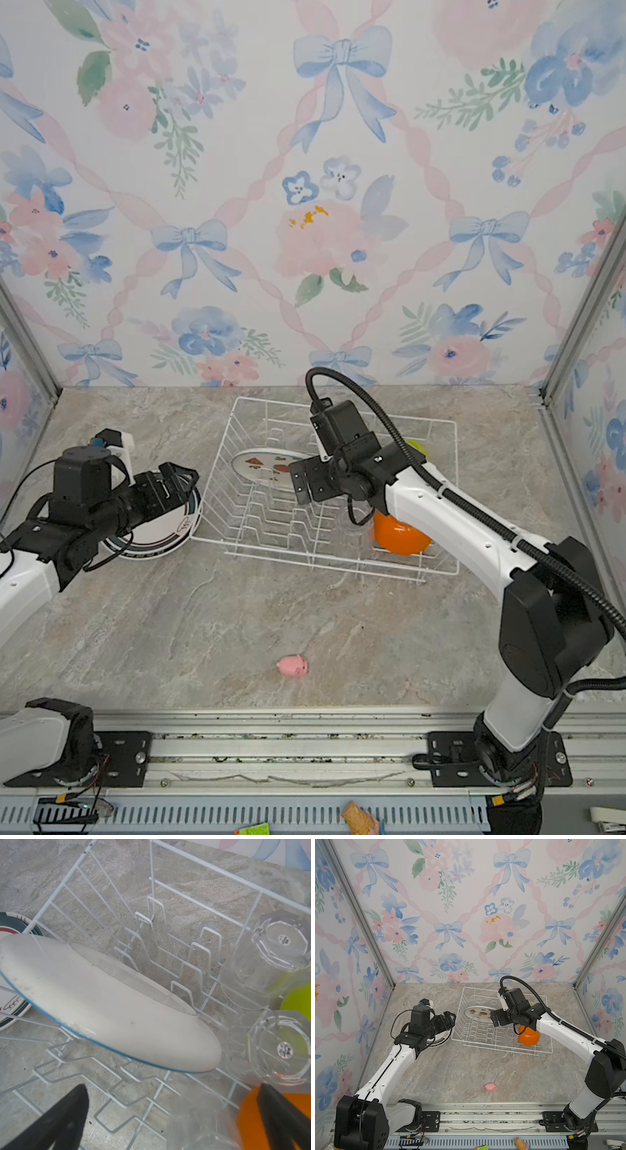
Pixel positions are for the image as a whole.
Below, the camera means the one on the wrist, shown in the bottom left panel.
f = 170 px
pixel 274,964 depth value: 15.6 cm.
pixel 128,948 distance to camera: 30.6 cm.
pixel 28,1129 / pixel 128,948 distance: 26.5 cm.
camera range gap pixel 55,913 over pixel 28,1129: 27.9 cm.
